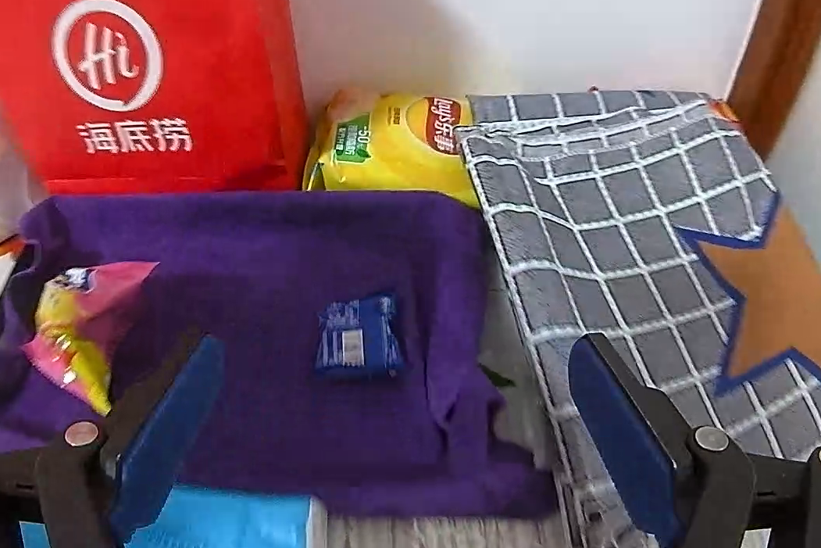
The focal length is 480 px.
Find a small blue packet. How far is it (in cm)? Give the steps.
Location: (357, 338)
Edges: (320, 343), (393, 333)
Size in pixels = √((393 - 320)² + (343 - 333)²) = 74 px
Actual size ≈ 4.3 cm
Depth = focal length · actual size / size in pixels = 480 · 4.3 / 74 = 27.9 cm
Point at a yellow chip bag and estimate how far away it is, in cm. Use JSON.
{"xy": [396, 141], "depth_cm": 36.0}
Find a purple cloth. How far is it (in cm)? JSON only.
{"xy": [249, 268], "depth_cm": 32.2}
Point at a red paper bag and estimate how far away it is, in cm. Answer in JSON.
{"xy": [127, 7], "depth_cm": 23.2}
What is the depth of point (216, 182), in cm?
32.8
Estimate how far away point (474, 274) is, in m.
0.288
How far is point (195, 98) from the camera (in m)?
0.280
